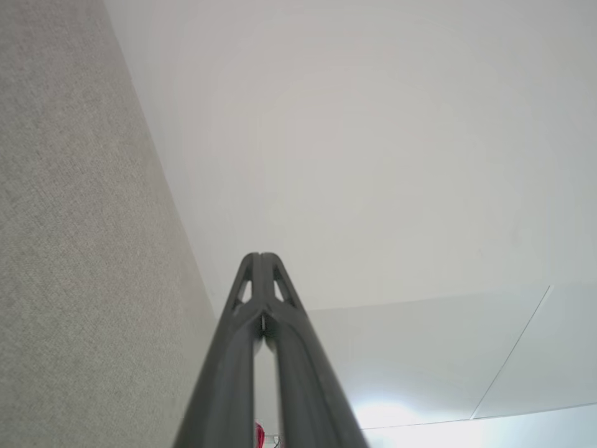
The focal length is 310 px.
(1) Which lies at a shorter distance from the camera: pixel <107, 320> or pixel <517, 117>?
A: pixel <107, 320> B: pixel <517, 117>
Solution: A: pixel <107, 320>
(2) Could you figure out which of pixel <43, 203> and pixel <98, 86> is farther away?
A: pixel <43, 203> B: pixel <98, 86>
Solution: B: pixel <98, 86>
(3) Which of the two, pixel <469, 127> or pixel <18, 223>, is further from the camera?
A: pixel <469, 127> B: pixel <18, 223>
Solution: A: pixel <469, 127>
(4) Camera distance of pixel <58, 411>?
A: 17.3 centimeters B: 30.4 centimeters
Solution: A: 17.3 centimeters
